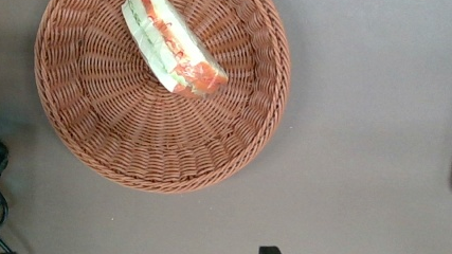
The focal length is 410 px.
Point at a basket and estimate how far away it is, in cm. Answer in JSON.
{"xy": [103, 134], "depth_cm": 52.4}
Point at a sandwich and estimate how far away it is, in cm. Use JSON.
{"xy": [174, 39], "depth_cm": 39.8}
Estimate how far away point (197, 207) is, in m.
0.57
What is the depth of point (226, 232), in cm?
57.4
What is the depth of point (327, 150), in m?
0.53
